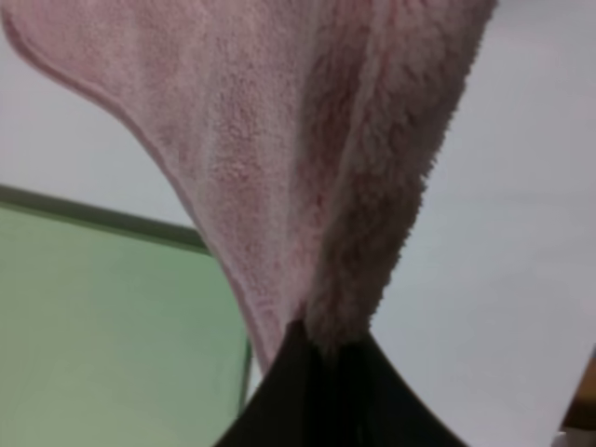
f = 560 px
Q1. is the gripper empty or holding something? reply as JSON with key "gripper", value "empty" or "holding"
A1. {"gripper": "holding"}

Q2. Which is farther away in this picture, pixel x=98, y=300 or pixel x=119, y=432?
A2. Pixel x=119, y=432

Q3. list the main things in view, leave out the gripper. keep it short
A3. pink towel, light green tray, white surface

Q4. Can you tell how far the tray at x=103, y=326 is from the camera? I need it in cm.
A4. 40.1cm

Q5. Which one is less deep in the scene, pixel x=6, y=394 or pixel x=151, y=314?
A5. Pixel x=151, y=314

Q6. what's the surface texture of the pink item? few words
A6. soft and fuzzy

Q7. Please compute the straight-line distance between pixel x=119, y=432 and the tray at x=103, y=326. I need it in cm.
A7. 10.5cm

